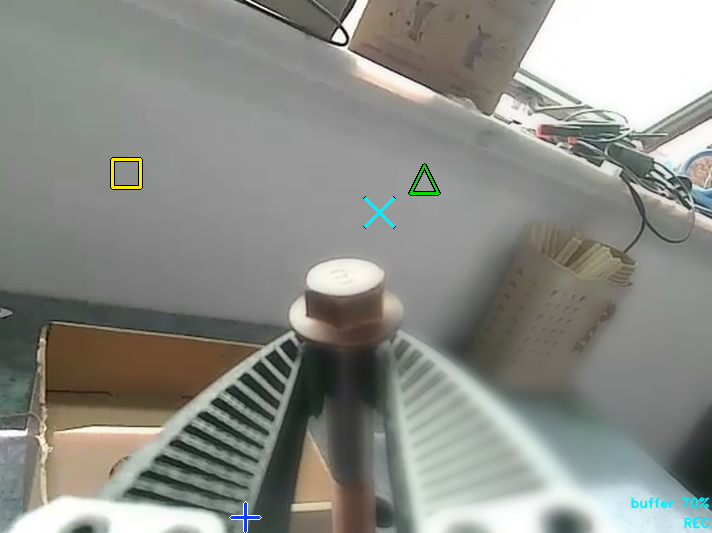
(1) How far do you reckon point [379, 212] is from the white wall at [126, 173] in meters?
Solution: Approximately 0.234 meters
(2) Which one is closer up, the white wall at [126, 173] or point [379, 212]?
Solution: The white wall at [126, 173]
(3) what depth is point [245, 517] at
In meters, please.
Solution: Approximately 0.079 meters
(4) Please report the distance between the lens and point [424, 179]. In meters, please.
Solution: Approximately 0.580 meters
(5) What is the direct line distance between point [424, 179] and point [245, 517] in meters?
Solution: Approximately 0.521 meters
